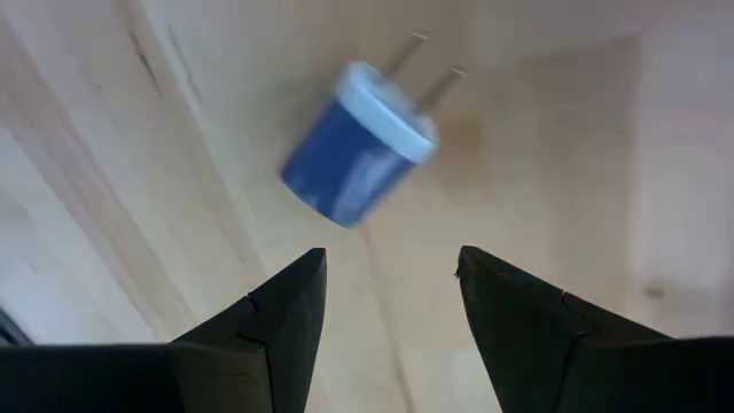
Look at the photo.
the point at (518,225) depth estimate: 13.2 centimetres
range to the point at (318,227): 14.1 centimetres
lens-to-point at (415,138) distance: 9.2 centimetres
the point at (695,76) camera distance: 10.4 centimetres
camera range to the point at (632,145): 11.4 centimetres
distance the point at (709,73) to the point at (695,76): 0.3 centimetres
